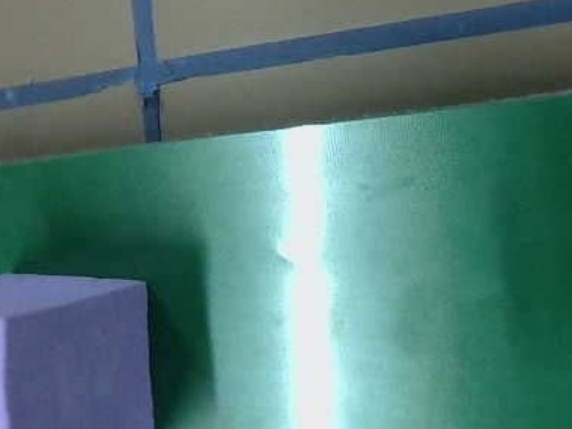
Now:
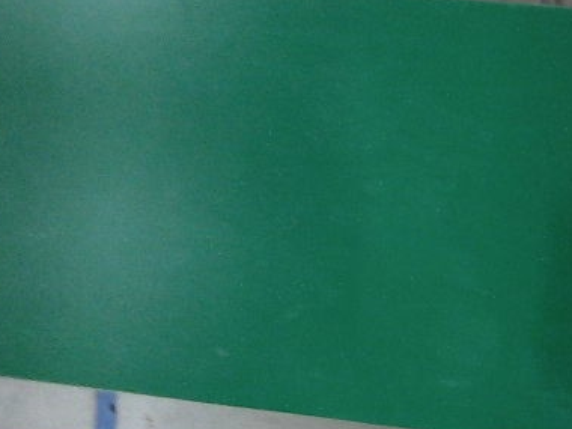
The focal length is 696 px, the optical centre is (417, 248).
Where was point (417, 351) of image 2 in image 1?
out of view
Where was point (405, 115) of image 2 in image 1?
out of view
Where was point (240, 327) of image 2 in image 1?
out of view
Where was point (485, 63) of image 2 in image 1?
out of view
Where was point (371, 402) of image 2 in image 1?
out of view
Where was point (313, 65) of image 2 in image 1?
out of view
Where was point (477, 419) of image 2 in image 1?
out of view
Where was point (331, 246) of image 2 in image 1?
out of view
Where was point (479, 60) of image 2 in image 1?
out of view
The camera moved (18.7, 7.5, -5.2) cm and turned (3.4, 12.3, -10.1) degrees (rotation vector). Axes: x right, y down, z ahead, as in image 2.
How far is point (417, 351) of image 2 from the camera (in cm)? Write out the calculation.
Match in image 1: out of view, so can't triangulate
Depth ≈ 24.4 cm
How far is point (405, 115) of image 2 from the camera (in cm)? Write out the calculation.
Match in image 1: out of view, so can't triangulate
Depth ≈ 24.3 cm
